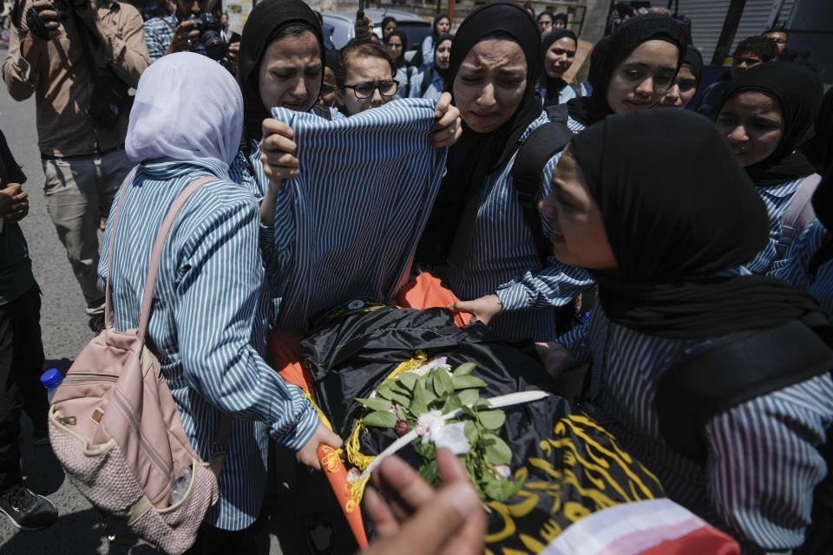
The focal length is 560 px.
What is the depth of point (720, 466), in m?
0.667
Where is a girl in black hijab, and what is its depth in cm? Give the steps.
Pixel: (772, 138)
Endpoints: (770, 63), (770, 268)
Apparent span = 268 - 63 = 205 px
Physical span ≈ 50.4 cm
Distance from the camera = focal length × physical span / apparent span = 560 × 50.4 / 205 = 137.7 cm
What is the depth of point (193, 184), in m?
0.870
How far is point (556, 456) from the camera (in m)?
0.747
